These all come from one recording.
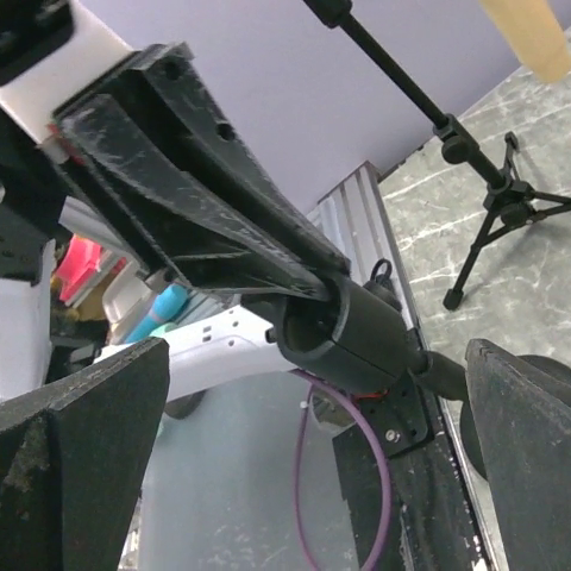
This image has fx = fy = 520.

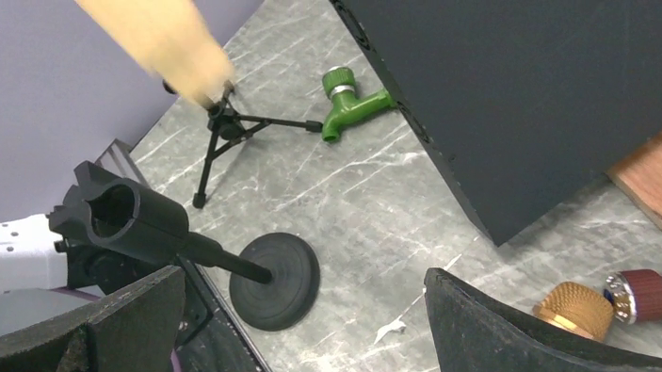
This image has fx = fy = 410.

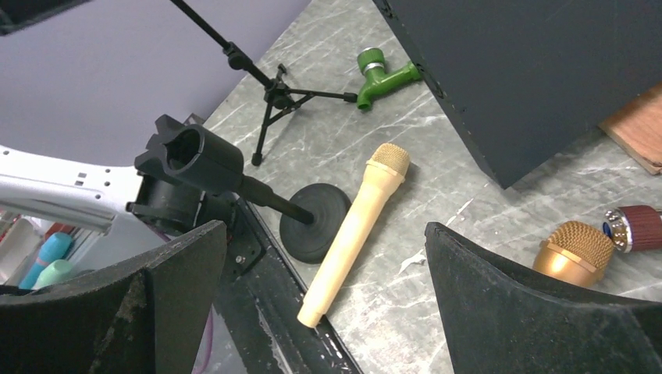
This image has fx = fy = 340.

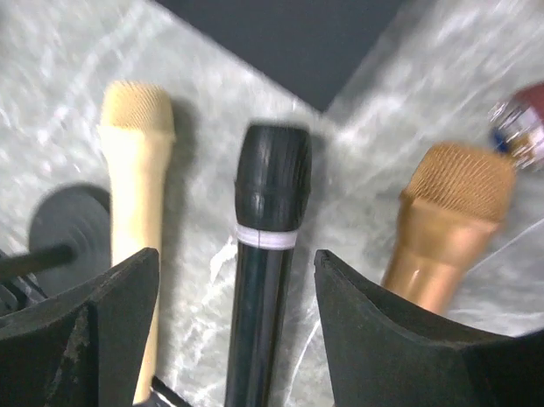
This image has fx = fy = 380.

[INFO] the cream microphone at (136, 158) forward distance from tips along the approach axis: 0.099 meters
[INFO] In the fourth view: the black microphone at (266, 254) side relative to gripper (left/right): Right
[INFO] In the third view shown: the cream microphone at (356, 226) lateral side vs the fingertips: Right
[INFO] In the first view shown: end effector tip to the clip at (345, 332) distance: 0.083 meters
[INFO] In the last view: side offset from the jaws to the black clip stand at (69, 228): 0.139 meters to the left
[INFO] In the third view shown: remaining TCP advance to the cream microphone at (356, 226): 0.135 meters
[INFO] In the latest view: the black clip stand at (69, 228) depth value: 0.304 meters
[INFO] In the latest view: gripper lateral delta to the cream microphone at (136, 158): 0.067 meters to the left
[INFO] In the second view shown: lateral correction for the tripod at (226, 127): Left
